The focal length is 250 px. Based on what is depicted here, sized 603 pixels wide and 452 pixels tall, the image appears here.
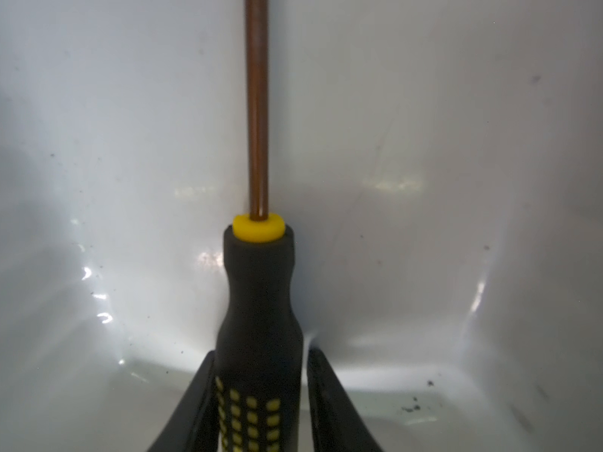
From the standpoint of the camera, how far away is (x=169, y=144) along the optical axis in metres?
0.066

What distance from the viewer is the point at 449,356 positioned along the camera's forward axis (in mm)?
97

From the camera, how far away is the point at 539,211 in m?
0.070

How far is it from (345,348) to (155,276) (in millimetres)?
74

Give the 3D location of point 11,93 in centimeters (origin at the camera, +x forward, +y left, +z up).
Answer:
(5.7, 7.7, 3.3)

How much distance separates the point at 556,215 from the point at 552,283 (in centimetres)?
1.6

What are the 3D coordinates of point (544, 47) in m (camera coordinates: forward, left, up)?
(0.058, -0.050, 0.035)

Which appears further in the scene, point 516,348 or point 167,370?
point 167,370

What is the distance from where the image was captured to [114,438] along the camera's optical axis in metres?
0.096

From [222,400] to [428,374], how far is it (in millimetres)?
76

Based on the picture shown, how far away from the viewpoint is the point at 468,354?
93mm

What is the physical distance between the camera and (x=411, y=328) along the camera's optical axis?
0.094 meters

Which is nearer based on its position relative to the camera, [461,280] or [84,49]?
[84,49]

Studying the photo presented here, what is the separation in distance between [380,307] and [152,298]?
0.082m

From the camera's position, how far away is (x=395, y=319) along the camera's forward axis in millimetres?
92

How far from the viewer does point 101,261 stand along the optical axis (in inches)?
3.26

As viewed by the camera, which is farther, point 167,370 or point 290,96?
point 167,370
